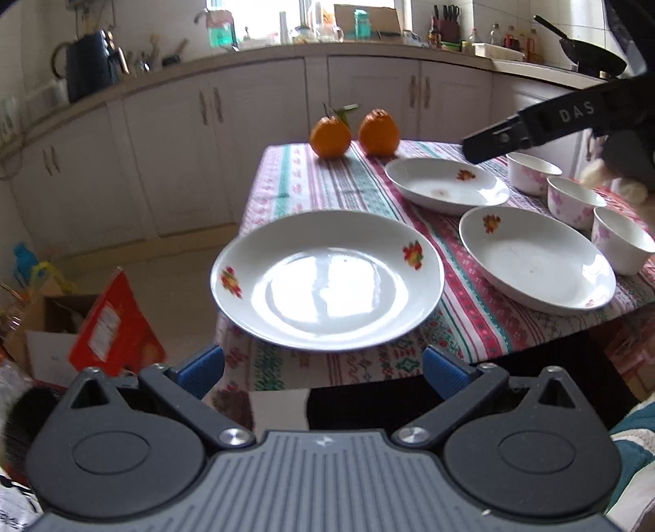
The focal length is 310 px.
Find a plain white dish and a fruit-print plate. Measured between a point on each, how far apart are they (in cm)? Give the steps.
Plain white dish: pixel (446, 187), depth ≈ 43.7 cm
Fruit-print plate: pixel (317, 279), depth ≈ 26.9 cm
Difference across the image ≈ 24.2 cm
Depth difference = 43.7 - 26.9 = 16.8 cm
Total distance = √(difference across the image² + depth difference²) = √(24.2² + 16.8²) = 29.5 cm
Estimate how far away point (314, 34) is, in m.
1.10
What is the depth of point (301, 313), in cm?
23.8
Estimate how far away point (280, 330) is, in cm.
21.8
